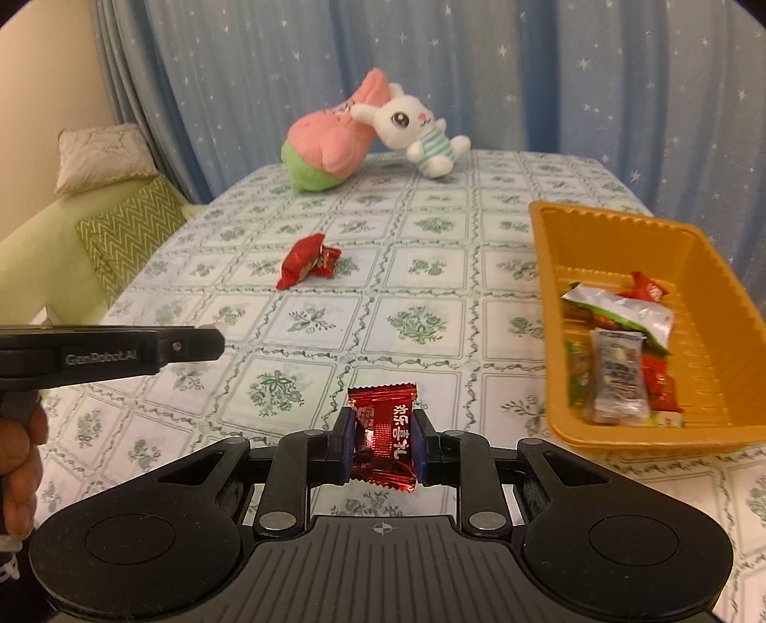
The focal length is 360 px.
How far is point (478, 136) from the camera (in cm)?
69.7
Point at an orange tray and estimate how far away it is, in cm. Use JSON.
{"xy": [551, 307], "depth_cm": 21.7}
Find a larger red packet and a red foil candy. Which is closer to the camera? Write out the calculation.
Larger red packet: pixel (307, 261), depth: about 36.3 cm
Red foil candy: pixel (383, 434), depth: about 13.2 cm
Compare the depths: 13.2 < 36.3
Closer: red foil candy
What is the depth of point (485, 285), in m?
0.340
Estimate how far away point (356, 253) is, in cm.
41.2
